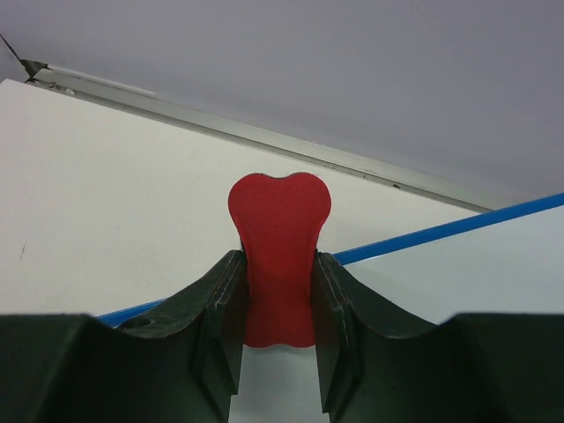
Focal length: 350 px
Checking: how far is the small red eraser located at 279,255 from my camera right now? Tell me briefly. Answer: The small red eraser located at 279,255 lies at roughly 5.3 in from the camera.
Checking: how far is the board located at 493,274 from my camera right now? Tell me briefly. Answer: The board located at 493,274 lies at roughly 6.8 in from the camera.
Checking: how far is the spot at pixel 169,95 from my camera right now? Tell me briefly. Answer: The spot at pixel 169,95 lies at roughly 17.0 in from the camera.
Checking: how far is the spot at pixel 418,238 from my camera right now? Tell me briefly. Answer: The spot at pixel 418,238 lies at roughly 6.7 in from the camera.
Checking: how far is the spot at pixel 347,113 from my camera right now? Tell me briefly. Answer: The spot at pixel 347,113 lies at roughly 13.7 in from the camera.
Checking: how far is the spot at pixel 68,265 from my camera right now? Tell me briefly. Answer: The spot at pixel 68,265 lies at roughly 12.3 in from the camera.
